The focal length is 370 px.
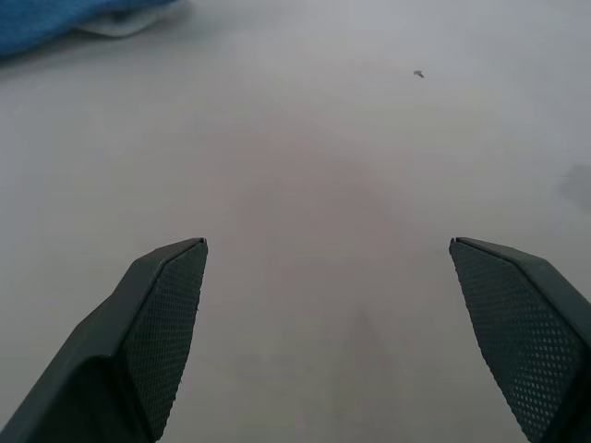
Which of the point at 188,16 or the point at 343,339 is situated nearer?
the point at 343,339

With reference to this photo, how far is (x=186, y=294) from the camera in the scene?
85 millimetres

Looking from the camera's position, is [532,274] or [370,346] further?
[370,346]

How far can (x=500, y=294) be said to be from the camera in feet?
0.255

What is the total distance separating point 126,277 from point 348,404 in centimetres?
7.2

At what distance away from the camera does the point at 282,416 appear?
0.099 metres

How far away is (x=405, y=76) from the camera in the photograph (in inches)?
8.38

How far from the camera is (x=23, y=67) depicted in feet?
0.661

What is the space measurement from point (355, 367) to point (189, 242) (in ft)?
0.206

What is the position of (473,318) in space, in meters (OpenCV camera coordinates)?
(0.045, 0.024, 0.090)

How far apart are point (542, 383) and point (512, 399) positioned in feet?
0.035

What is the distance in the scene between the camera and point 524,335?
7.0cm

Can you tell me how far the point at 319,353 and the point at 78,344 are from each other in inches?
2.92

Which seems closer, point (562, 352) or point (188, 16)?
point (562, 352)

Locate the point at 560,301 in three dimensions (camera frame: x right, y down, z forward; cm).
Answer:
(4.7, 1.4, 6.3)

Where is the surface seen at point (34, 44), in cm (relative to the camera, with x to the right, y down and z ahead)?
(-15.7, -10.7, 21.8)

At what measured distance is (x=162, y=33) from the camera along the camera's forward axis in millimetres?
229

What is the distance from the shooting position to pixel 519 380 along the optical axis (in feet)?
0.233

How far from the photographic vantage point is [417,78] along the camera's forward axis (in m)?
0.212

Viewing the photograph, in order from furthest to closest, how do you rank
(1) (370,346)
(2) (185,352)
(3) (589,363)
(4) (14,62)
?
(4) (14,62), (1) (370,346), (2) (185,352), (3) (589,363)

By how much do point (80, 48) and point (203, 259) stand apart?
194mm

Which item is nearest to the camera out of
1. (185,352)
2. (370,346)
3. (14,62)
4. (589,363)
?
(589,363)

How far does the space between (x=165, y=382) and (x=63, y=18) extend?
0.245m
